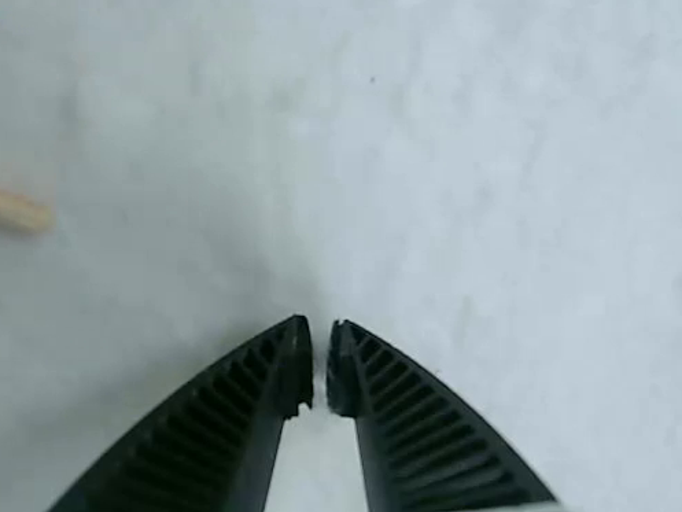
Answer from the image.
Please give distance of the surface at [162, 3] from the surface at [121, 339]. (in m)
0.072
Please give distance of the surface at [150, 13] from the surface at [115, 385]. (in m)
0.080
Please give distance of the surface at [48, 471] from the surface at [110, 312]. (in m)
0.039
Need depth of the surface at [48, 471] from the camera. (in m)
0.138
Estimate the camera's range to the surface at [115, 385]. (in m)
0.138
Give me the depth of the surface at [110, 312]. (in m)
0.134
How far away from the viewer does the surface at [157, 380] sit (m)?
0.140
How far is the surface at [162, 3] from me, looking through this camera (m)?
0.128
